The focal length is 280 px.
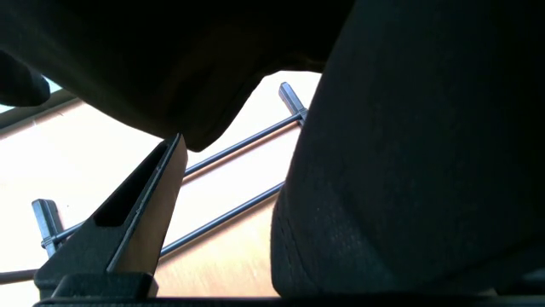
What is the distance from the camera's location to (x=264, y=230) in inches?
30.69

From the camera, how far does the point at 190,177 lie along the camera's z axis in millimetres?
865

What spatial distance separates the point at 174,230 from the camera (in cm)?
79.8

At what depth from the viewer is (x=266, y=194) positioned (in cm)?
81.4

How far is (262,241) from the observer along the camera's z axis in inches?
30.25

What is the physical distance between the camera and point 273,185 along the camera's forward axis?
2.729 ft
